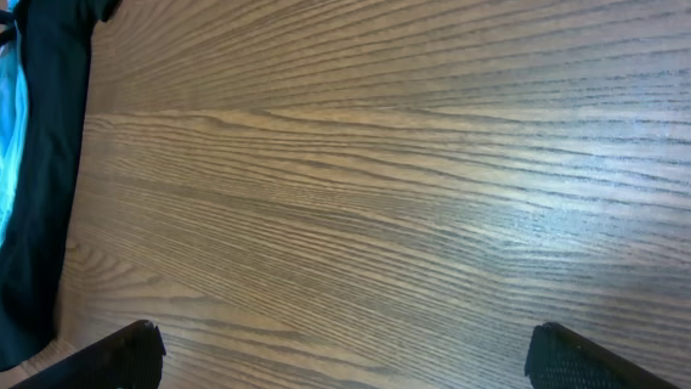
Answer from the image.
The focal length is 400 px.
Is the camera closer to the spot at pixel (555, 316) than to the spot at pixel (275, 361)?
yep

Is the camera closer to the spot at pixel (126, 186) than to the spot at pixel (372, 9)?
nope

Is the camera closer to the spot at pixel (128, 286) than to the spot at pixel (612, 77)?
nope

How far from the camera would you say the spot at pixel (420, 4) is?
It's 253 mm away.

